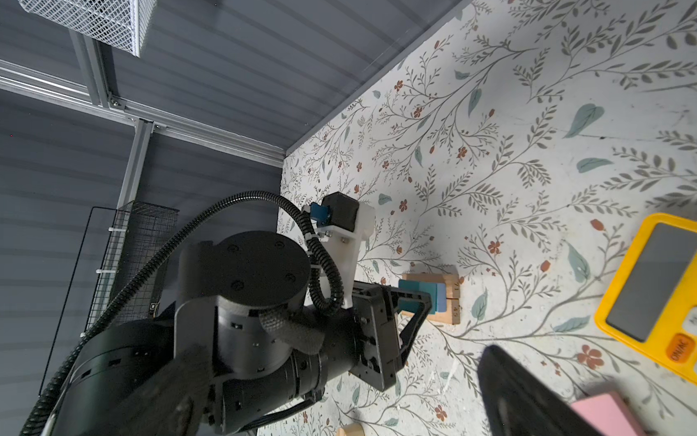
[request] Can you tell how far the surface at [222, 127] is from the camera?
A) 46.9 cm B) 78.9 cm C) 132.8 cm D) 223.5 cm
[reply] B
[request] Of the surface at [246, 144] and the surface at [385, 348], which has the smaller depth?
A) the surface at [246, 144] B) the surface at [385, 348]
[reply] B
[request] Check whether the distance from the camera to the surface at [79, 309] is below 31 cm.
A) No B) Yes
[reply] A
[request] How far is it from the surface at [79, 309] over to the surface at [246, 144]?
A) 32.3 cm B) 11.8 cm C) 19.5 cm D) 53.4 cm
[reply] D
